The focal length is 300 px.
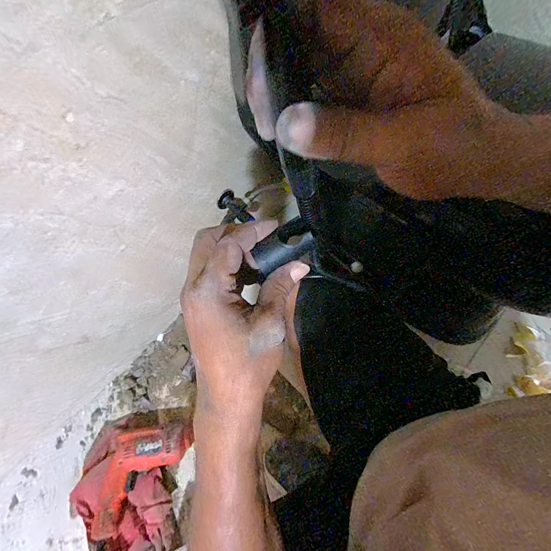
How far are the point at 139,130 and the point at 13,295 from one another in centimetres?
31.0

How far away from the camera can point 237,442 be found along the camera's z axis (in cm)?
21.3

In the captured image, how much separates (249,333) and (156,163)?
1.311 feet

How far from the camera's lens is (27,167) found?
1.207 ft

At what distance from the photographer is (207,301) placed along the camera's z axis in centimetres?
20.4

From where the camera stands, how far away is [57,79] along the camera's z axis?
33.9 centimetres

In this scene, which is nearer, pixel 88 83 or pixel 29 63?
pixel 29 63

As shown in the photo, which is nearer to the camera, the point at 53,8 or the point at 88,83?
the point at 53,8

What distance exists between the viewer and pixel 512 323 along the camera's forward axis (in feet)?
2.273

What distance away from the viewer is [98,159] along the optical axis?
0.424m

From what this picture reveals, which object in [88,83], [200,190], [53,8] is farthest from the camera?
[200,190]

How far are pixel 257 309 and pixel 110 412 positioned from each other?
74.0 cm

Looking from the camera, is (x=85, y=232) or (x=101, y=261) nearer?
(x=85, y=232)

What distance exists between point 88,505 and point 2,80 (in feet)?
2.421

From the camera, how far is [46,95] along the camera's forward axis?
1.118ft

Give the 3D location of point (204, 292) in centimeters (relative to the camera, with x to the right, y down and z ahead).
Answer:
(-4.8, 1.2, 20.5)

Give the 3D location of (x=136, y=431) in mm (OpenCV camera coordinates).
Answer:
(-315, 355, 686)

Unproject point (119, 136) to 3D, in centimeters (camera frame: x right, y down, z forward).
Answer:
(-22.0, -19.5, 42.6)

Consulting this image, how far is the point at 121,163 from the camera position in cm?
45.2

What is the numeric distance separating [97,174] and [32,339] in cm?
33.0

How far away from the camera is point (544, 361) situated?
0.645 metres

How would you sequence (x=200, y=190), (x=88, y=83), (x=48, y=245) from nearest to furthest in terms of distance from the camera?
1. (x=88, y=83)
2. (x=48, y=245)
3. (x=200, y=190)

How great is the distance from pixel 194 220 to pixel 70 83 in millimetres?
316
